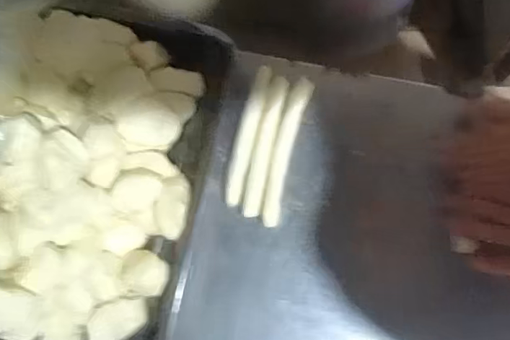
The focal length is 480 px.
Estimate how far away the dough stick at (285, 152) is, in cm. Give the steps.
Opposite edges: (303, 77), (265, 226)
True size ≈ 17.0 cm
Size in pixels = √((303 - 265)² + (226 - 77)²) = 154 px
Depth = focal length × true size / size in pixels = 480 × 17.0 / 154 = 53.0 cm
